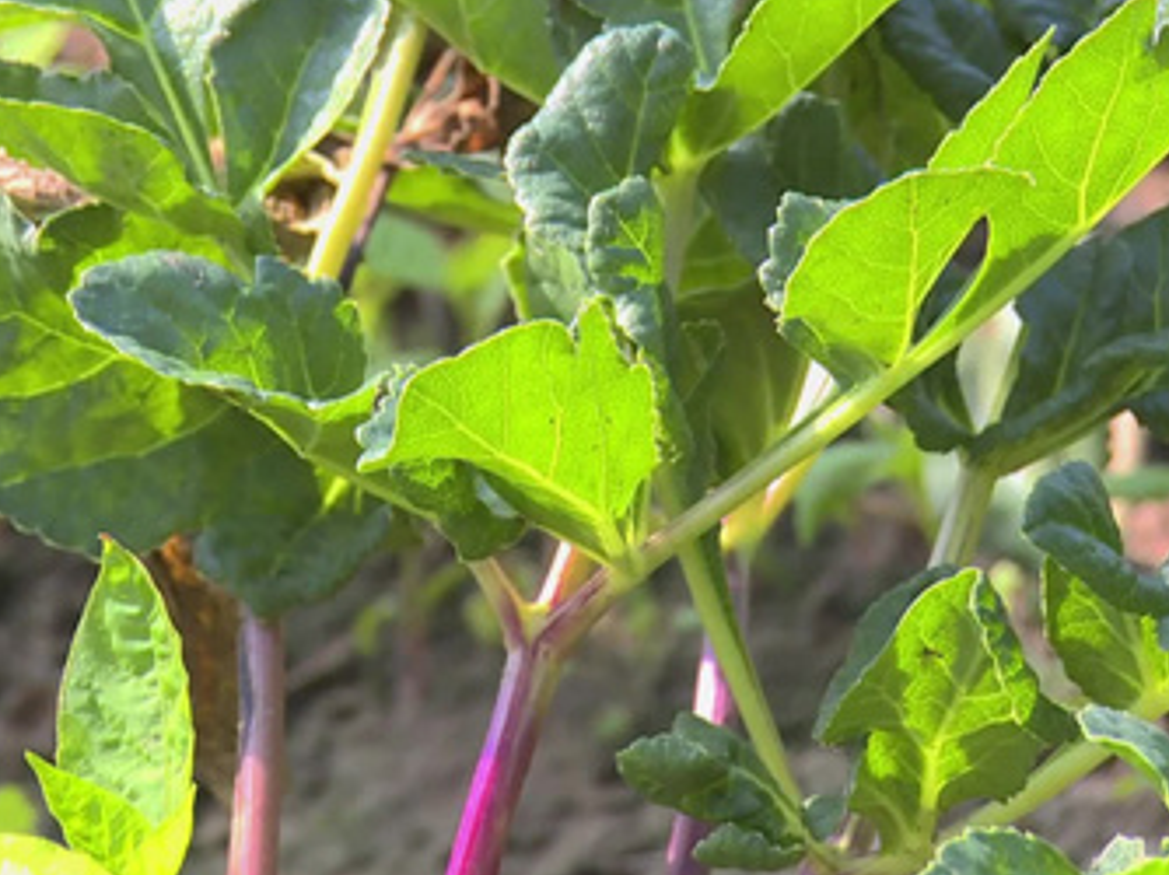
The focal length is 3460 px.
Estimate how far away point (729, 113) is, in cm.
56.0
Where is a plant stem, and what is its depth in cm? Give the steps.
Location: (369, 148)
Endpoints: (323, 278), (414, 19)
Apparent size = √((414 - 323)² + (278 - 19)²) = 275 px
True size ≈ 5.0 cm
Depth = focal length · true size / apparent size = 3460 · 5.0 / 275 = 62.9 cm
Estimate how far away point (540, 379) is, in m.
0.490
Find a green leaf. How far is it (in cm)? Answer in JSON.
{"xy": [1160, 99], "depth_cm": 49.6}
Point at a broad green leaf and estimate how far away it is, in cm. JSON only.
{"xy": [57, 390], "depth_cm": 58.1}
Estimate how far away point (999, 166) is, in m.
0.500
